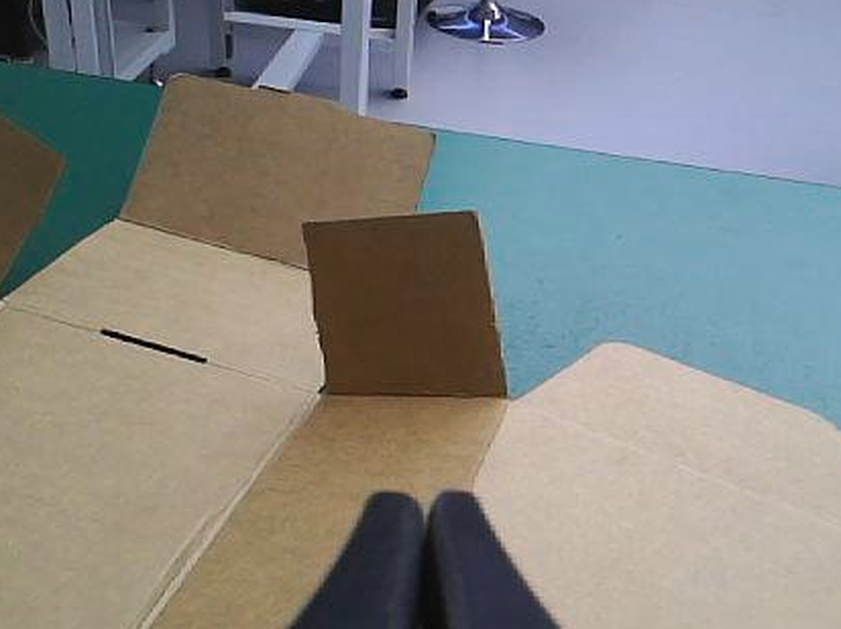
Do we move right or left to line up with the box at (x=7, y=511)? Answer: left
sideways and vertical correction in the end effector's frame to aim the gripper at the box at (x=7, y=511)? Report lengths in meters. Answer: 0.162 to the left / 0.147 down
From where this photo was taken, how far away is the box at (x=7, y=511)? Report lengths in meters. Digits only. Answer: 0.400
